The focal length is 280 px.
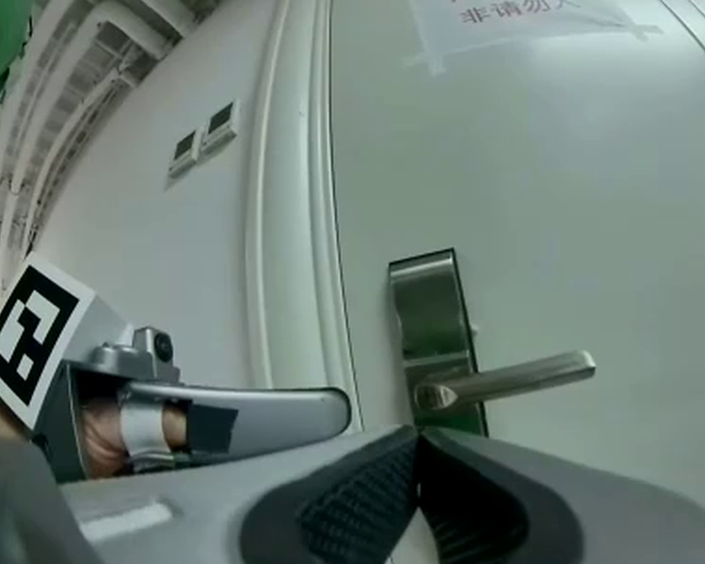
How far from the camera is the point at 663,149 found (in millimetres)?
160

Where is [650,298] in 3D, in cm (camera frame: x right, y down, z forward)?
(26.2, 1.4, 16.0)

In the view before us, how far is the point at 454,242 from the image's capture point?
10.22 inches

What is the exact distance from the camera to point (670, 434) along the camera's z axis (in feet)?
0.42

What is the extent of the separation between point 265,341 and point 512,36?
0.50 meters

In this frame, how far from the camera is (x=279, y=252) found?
0.34 meters

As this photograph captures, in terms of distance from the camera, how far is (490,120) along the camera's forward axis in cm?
25.9

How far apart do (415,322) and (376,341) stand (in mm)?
47

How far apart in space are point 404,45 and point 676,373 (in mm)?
523

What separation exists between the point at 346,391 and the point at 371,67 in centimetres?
42.9

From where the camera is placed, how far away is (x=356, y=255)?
1.019ft

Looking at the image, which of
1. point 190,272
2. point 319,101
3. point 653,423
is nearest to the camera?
point 653,423

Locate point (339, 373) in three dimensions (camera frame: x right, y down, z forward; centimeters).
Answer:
(-1.6, 9.6, 29.4)

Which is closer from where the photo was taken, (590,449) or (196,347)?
(590,449)

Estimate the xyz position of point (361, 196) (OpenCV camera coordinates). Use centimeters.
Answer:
(0.9, -9.9, 31.9)

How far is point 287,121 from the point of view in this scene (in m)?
0.39

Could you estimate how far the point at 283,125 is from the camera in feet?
1.28

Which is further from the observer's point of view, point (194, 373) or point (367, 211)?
point (194, 373)

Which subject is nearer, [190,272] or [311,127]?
[311,127]

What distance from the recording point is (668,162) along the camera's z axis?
15.7 centimetres

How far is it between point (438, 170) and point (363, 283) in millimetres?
147

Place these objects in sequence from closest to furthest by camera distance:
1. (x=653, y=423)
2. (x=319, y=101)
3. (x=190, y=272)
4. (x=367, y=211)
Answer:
(x=653, y=423), (x=367, y=211), (x=319, y=101), (x=190, y=272)

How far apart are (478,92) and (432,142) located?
89 mm
